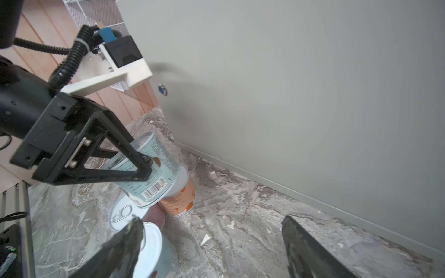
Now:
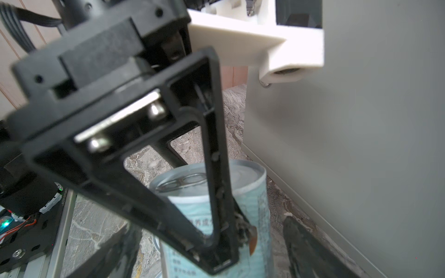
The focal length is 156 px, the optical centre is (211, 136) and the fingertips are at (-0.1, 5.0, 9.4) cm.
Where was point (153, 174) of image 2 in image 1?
[106, 196]
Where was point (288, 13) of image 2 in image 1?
[121, 58]
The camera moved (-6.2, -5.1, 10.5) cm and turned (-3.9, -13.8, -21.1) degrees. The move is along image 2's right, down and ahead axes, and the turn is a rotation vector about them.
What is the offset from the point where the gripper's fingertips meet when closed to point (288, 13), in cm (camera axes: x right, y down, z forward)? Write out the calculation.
In image 1: (121, 58)
Lens distortion: small
Without the rotation = (121, 58) rotated by (3.9, 13.8, 21.1) degrees = (196, 31)
Disparity in x = 196 − 288 = -92 px
Pixels from centre = 196 − 211 = -15 px
Depth = (focal length × move right − pixels from centre × move ahead) / disparity = (156 × (-6.2) − (-15) × 10.5) / (-92) = (-967.2 − (-157.5)) / (-92) = -809.7 / (-92) = 8.8 cm
Right of the camera ≈ 4.4 cm
Down from the camera ≈ -6.5 cm
Offset = (right, down, depth) − fingertips = (4.4, -6.5, 8.8) − (-0.1, 5.0, 9.4) = (4.5, -11.5, -0.6) cm
If I closed now, would that point be between the fingertips? no
